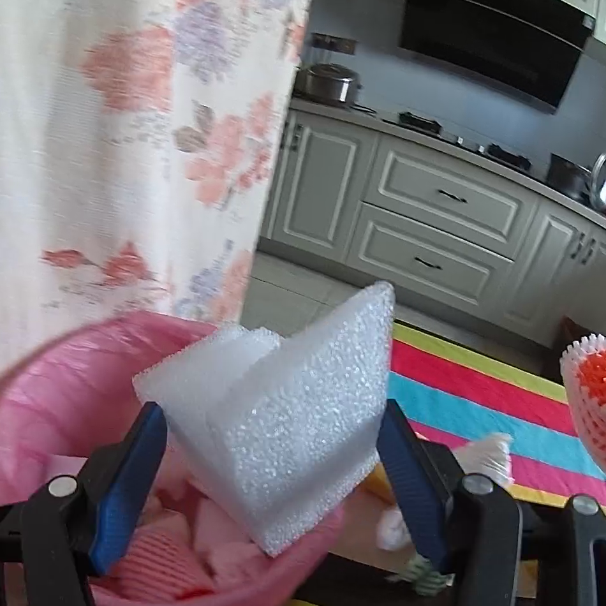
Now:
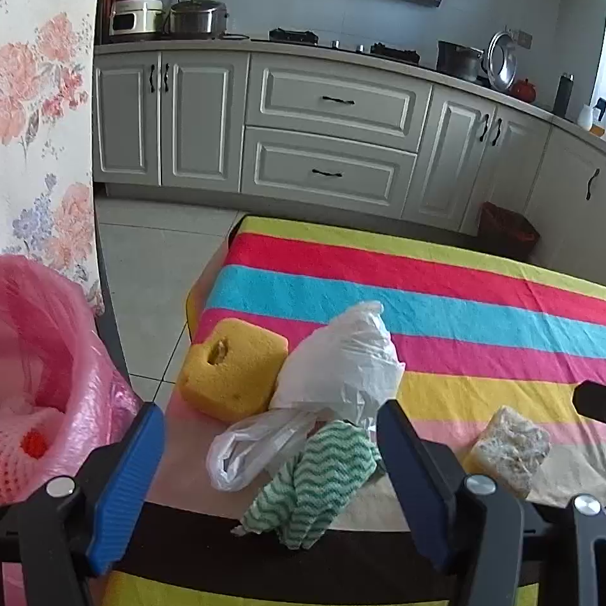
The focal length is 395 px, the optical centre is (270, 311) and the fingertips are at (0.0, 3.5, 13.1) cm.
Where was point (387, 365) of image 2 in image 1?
[504, 478]
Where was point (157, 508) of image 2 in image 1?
[333, 557]
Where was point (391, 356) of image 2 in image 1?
[507, 472]
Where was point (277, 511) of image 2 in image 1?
[422, 567]
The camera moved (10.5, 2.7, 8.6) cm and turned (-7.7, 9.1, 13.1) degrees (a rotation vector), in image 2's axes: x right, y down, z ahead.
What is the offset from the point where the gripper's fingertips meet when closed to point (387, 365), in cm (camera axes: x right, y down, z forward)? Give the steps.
Match in image 1: (504, 478)
Lens distortion: too large to triangulate
Depth ≈ 22.6 cm
Right of the camera ≈ 7.0 cm
Down from the camera ≈ 3.2 cm
From the fingertips = (right, down, depth) - fingertips = (7.0, 3.2, 22.6) - (0.0, 3.5, 13.1) = (7.0, -0.3, 9.5) cm
If I closed now, would that point be between the fingertips? no
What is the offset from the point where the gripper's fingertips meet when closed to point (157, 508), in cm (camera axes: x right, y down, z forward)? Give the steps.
Match in image 1: (333, 557)
Lens distortion: too large to triangulate
Depth ≈ 19.5 cm
Right of the camera ≈ -6.3 cm
Down from the camera ≈ 11.1 cm
From the fingertips = (right, down, depth) - fingertips = (-6.3, 11.1, 19.5) - (0.0, 3.5, 13.1) = (-6.3, 7.6, 6.4) cm
If I closed now, would that point be between the fingertips? no
